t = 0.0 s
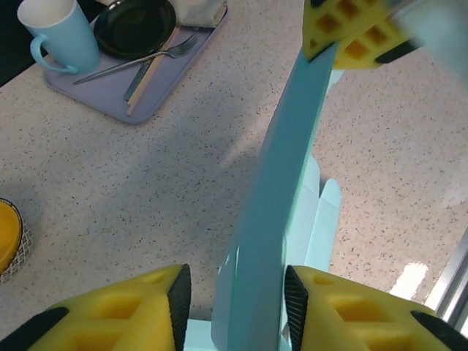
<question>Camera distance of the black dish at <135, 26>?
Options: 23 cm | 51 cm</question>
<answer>51 cm</answer>
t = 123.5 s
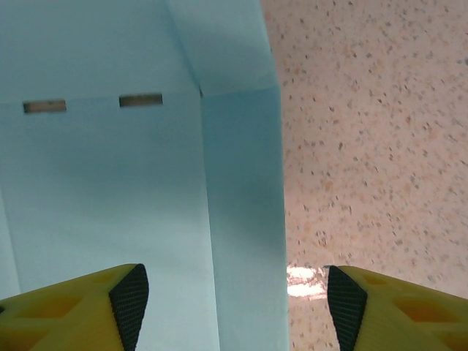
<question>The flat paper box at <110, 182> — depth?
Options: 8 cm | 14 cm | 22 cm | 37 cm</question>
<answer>14 cm</answer>
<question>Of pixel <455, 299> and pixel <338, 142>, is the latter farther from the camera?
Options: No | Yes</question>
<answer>Yes</answer>
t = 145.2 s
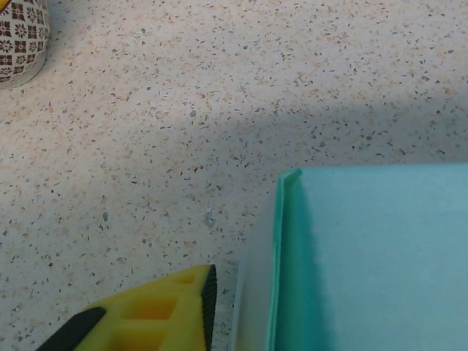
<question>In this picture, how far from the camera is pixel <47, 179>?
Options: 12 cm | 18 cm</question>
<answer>18 cm</answer>
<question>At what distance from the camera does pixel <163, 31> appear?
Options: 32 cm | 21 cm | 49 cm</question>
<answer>21 cm</answer>
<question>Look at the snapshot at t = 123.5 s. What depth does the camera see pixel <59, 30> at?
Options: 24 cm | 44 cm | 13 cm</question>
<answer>13 cm</answer>
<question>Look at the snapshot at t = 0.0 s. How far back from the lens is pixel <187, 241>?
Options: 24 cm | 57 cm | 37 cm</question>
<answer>37 cm</answer>
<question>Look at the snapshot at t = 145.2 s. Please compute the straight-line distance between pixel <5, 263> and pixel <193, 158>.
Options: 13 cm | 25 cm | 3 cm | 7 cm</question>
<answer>13 cm</answer>
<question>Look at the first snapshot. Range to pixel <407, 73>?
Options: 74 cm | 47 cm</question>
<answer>47 cm</answer>
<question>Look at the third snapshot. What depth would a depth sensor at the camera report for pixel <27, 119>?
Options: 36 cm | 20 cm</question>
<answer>20 cm</answer>
